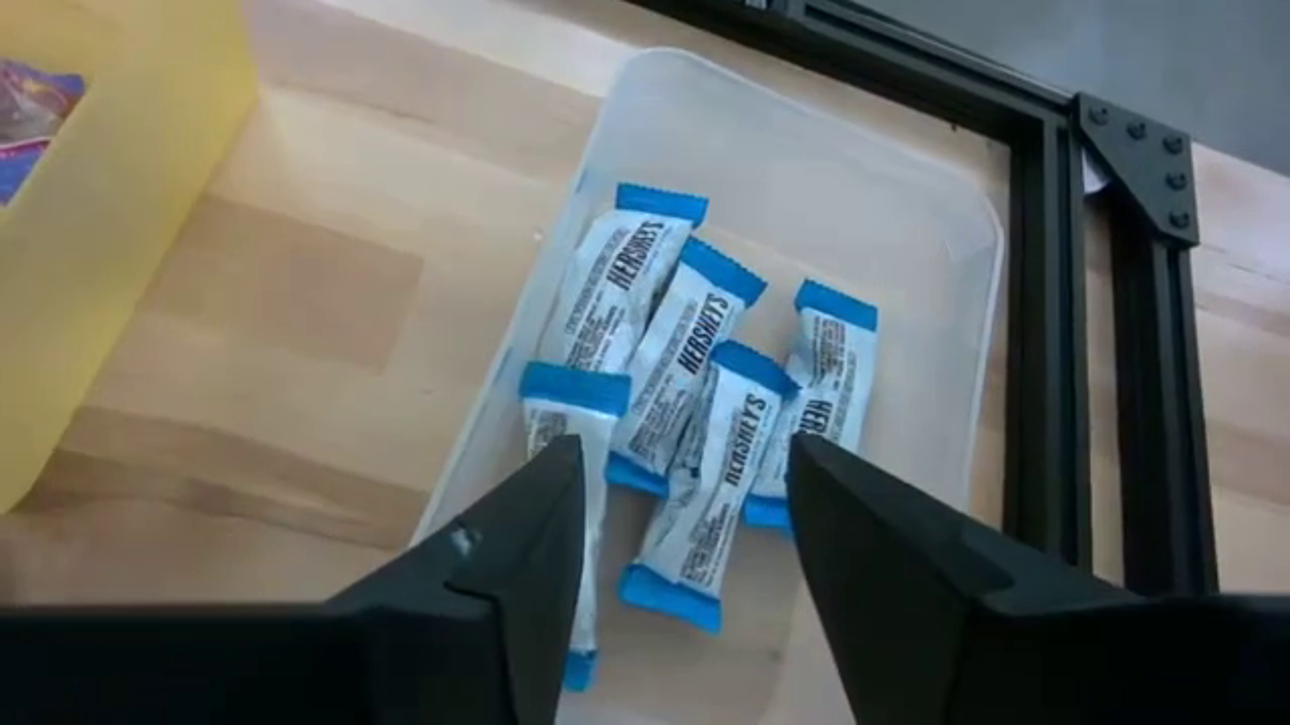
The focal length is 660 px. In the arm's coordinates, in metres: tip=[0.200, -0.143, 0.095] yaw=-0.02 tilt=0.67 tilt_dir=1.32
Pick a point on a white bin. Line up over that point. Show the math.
White bin: at (839, 210)
Spot straight below the gripper: (617, 512)
Error right in the image ≈ 0.091 m
Error up in the image ≈ 0.123 m
Image right, in the arm's axes = (cos(yaw), sin(yaw)) = (cos(-0.02), sin(-0.02)) = (1.000, -0.020)
Image up, in the arm's axes = (-sin(yaw), cos(yaw)) = (0.020, 1.000)
Move = error right × image right + error up × image up = 0.091 × (1.000, -0.020) + 0.123 × (0.020, 1.000) = (0.093, 0.121) m
Goal = tip + move = (0.200, -0.143) + (0.093, 0.121) = (0.293, -0.022) m
Length of the move = √(0.093² + 0.121²) = 0.153 m
Lined up before the move (within 0.02 m)? 0.153 ≥ 0.02, so no
